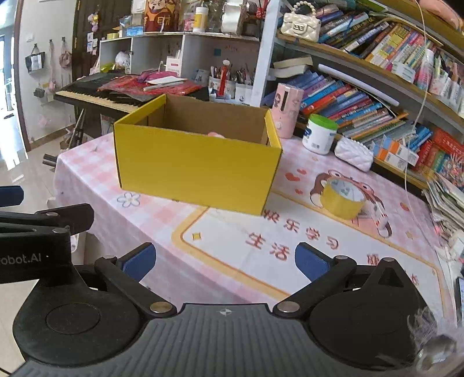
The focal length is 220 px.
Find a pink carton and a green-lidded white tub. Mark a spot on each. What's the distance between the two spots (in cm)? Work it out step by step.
Pink carton: at (287, 110), depth ≈ 59.3 cm
Green-lidded white tub: at (319, 135), depth ≈ 56.4 cm
Difference across the image ≈ 11.6 cm
Depth difference = 59.3 - 56.4 = 2.9 cm
Straight-line distance = √(difference across the image² + depth difference²) = √(11.6² + 2.9²) = 12.0 cm
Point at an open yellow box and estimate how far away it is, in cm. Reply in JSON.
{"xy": [197, 171], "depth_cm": 30.4}
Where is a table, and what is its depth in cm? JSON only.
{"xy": [96, 174], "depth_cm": 36.4}
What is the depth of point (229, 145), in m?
0.275
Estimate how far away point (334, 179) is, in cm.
40.0
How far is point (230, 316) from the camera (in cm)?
5.3
